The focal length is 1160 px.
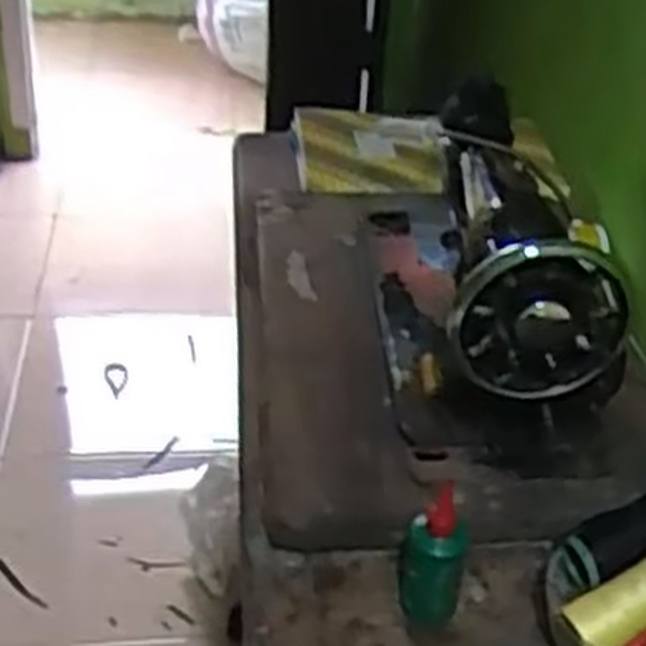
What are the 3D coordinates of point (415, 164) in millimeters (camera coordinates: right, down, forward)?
(107, -183, 1330)

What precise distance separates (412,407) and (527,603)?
0.210 m

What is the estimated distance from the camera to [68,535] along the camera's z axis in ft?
6.181

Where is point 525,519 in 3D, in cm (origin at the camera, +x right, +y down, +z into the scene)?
(15.9, 15.4, 90.8)

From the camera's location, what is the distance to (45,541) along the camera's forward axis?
6.152ft

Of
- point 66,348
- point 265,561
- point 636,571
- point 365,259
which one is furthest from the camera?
point 66,348

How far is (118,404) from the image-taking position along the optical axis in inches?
90.14

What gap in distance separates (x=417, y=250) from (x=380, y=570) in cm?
40.6

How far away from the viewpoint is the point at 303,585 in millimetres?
865

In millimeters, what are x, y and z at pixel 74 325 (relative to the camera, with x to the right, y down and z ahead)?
(-487, 3, 2366)

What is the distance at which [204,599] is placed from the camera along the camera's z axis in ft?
5.933

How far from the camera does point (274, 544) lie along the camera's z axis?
890mm

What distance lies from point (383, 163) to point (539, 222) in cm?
46.9

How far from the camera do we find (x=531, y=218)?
3.007 feet

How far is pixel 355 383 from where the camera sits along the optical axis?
1.036 meters

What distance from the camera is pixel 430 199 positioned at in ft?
4.320

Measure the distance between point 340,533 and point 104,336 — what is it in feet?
4.926

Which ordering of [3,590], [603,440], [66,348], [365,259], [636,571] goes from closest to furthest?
[636,571] → [603,440] → [365,259] → [3,590] → [66,348]

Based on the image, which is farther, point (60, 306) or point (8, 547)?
point (60, 306)

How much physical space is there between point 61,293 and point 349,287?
53.07 inches

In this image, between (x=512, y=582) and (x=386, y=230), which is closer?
(x=512, y=582)

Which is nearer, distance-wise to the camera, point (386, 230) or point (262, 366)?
point (262, 366)

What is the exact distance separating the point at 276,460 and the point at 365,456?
73mm
